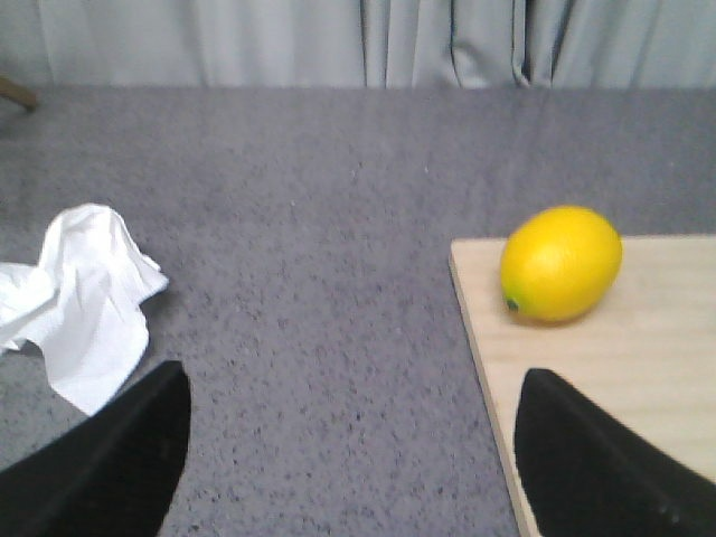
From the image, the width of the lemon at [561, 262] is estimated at 7.1 centimeters.
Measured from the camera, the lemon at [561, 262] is 33.0 centimeters away.
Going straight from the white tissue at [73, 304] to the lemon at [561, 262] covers 30.2 centimeters.
